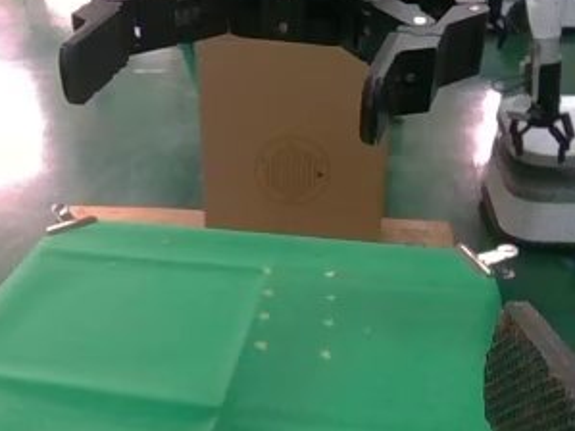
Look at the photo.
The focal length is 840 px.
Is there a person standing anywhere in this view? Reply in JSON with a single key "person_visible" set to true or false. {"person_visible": false}
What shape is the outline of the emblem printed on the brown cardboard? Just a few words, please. A circle
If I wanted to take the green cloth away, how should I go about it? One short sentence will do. Release the metal clips at its corners first, then lift the cloth off gently.
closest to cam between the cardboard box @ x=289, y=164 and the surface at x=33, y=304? the surface at x=33, y=304
